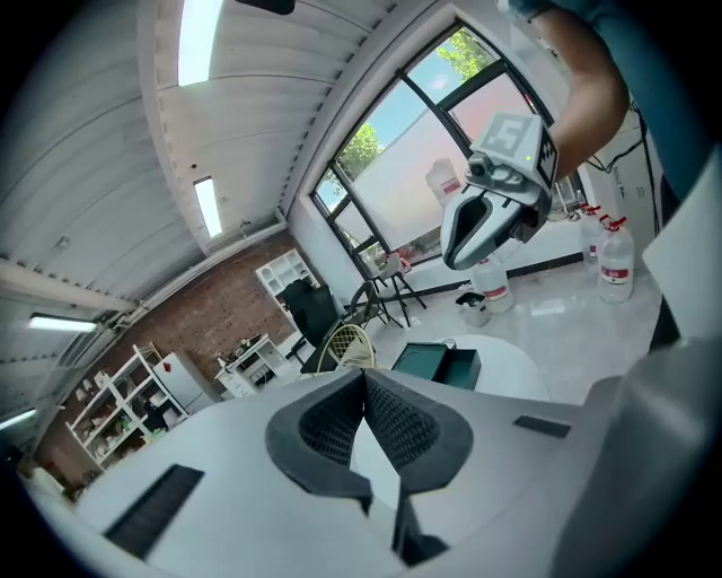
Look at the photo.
Can the camera see the container right now? Return JSON.
Answer:
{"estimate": true}
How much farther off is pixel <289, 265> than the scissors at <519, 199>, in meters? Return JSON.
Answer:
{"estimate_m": null}
